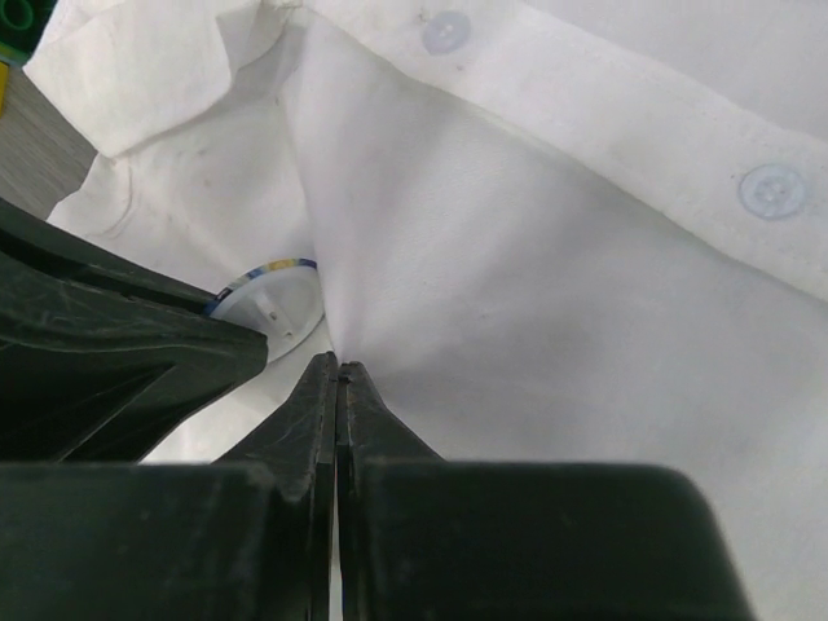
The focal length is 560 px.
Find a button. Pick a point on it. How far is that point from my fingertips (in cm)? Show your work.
Where the fingertips would meet: at (336, 375), depth ≈ 14.9 cm
Button: at (774, 186), depth ≈ 11.7 cm
Forward = object depth − fingertip depth = 11.7 − 14.9 = -3.2 cm
Right of the fingertips ≈ 9.3 cm
Down from the fingertips ≈ -4.3 cm
Total distance = √(forward² + right² + down²) = √((-3.2)² + 9.3² + (-4.3)²) = 10.7 cm
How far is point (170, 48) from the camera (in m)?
0.180
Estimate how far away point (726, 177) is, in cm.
12.1
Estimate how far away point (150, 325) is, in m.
0.117
